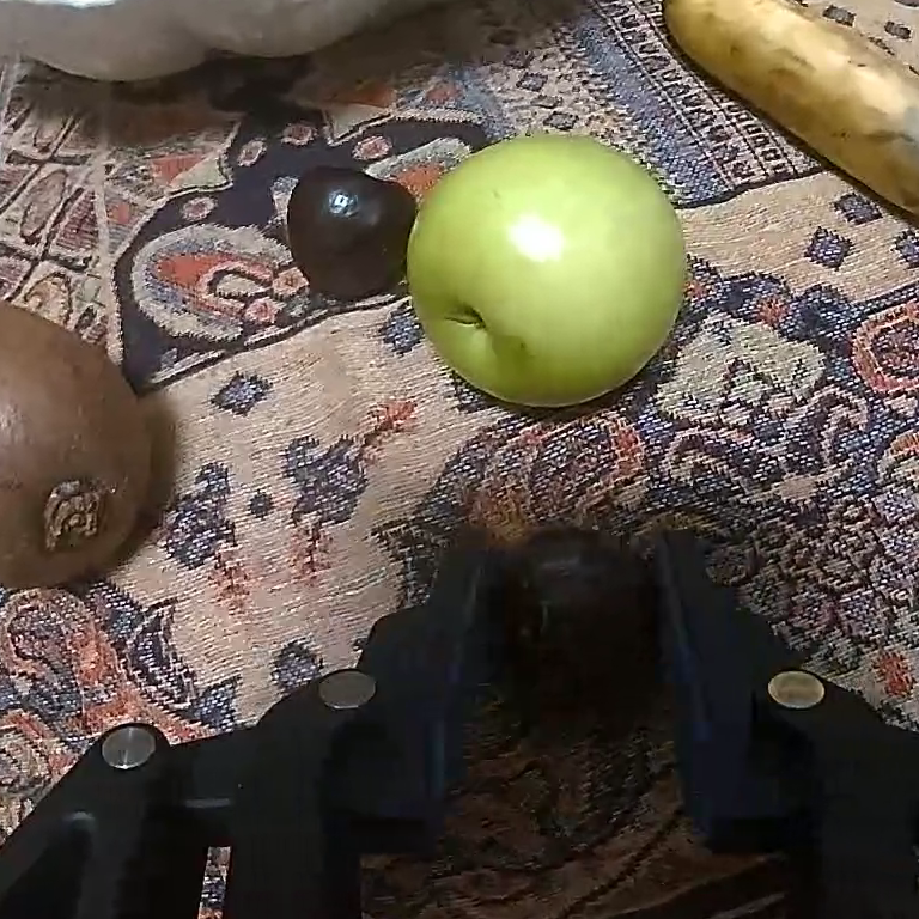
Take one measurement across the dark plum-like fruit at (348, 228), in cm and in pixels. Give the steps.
Real size ≈ 2.8 cm
Edges: (335, 300), (359, 170)
Size in the image = sqrt((359 - 335)^2 + (300 - 170)^2) = 132 px
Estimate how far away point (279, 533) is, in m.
0.132
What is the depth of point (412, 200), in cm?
14.9
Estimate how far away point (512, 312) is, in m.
0.113
